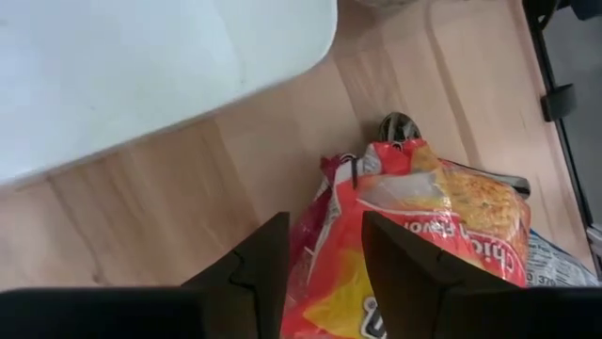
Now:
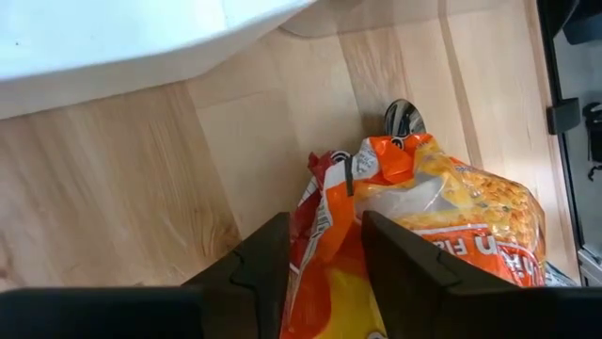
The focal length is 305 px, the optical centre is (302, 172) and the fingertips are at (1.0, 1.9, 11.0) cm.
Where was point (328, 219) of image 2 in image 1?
[338, 210]
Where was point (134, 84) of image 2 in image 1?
[178, 126]
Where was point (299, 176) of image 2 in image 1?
[312, 177]
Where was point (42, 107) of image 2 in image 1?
[114, 151]
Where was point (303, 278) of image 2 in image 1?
[317, 258]
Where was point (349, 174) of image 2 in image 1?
[354, 171]
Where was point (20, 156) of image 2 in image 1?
[98, 189]
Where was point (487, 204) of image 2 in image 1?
[470, 201]
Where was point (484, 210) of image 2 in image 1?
[467, 205]
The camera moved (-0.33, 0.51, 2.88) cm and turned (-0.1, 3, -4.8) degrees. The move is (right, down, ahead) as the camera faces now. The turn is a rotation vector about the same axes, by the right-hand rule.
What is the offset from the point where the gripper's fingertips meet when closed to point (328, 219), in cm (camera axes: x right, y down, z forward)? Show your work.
Same point in image 1: (338, 210)
Lens distortion: small
Corrected for the turn = (338, 210) rotated by (0.1, -3, 4.8) degrees = (319, 211)
Shift in x = 319 - 328 = -9 px, too small to triangulate
Estimated depth ≈ 10.5 cm
Right of the camera = (x - centre x) × depth / focal length = (328 - 302) × 10.5 / 305 = 0.9 cm
Down from the camera = (y - centre y) × depth / focal length = (219 - 172) × 10.5 / 305 = 1.6 cm
Offset = (right, down, depth) - fingertips = (0.9, 1.6, 10.5) - (1.0, 1.9, 11.0) = (-0.1, -0.3, -0.5) cm
Is that point where the fingertips would close? yes
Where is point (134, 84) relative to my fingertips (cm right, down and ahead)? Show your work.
Same point in image 1: (178, 126)
Lens distortion: small
Corrected for the turn = (178, 126) rotated by (0.1, -3, 4.8) degrees = (163, 113)
Shift in x = 163 - 134 = 29 px
Pixels from centre = 163 - 302 = -139 px
Depth = (focal length × move right - pixels from centre × move ahead) / shift = (305 × (-0.33) - (-139) × 2.88) / 29 = (-100.65 - (-400.32)) / 29 = 299.67 / 29 = 10.3 cm
Right of the camera = (x - centre x) × depth / focal length = (134 - 302) × 10.3 / 305 = -5.7 cm
Down from the camera = (y - centre y) × depth / focal length = (84 - 172) × 10.3 / 305 = -3.0 cm
Offset = (right, down, depth) - fingertips = (-5.7, -3.0, 10.3) - (1.0, 1.9, 11.0) = (-6.7, -4.9, -0.7) cm
Is that point where the fingertips would close? no
